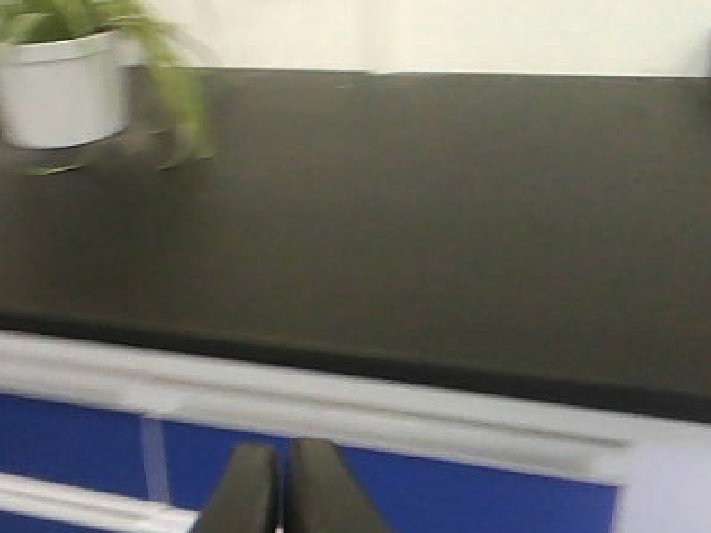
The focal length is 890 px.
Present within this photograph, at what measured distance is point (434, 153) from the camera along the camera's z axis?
3.209 feet

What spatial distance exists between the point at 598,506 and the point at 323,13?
847 millimetres

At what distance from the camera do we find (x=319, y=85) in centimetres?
123.5

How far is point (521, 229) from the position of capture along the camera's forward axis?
804 millimetres

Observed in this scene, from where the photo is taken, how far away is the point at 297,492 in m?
0.099

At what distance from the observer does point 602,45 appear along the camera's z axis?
47.77 inches

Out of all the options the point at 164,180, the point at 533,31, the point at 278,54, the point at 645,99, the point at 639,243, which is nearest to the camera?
the point at 639,243

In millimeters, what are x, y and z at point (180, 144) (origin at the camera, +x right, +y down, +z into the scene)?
(-204, -143, 1026)

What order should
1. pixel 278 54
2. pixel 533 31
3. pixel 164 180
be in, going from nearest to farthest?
pixel 164 180
pixel 533 31
pixel 278 54

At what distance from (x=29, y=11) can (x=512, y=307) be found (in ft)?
2.147

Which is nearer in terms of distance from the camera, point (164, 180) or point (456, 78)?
point (164, 180)

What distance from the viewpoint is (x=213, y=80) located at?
1.275m

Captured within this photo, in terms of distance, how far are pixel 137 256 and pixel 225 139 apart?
30.6 centimetres

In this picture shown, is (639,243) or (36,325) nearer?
(36,325)

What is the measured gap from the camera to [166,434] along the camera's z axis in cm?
74.9

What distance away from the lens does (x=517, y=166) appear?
3.075ft

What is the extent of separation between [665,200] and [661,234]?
0.078m

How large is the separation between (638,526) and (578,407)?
478mm

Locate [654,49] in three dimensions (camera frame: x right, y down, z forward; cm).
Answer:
(38.5, -28.2, 120.0)

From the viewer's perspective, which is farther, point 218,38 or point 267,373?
point 218,38

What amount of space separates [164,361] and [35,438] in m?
0.200

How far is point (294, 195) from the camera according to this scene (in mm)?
886

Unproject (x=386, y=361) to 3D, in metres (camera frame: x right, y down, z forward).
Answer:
(0.021, 0.067, 0.626)
